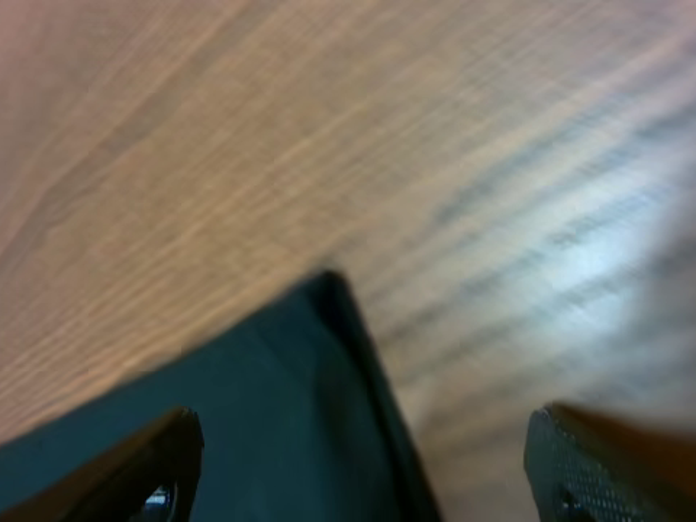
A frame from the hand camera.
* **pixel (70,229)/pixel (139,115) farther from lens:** Pixel (70,229)
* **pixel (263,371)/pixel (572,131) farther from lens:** Pixel (263,371)
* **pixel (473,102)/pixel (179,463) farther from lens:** Pixel (473,102)
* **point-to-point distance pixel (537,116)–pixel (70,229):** 20.9 cm
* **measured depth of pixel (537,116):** 10.0 cm
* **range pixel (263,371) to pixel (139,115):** 11.7 cm
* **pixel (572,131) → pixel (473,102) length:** 2.4 cm
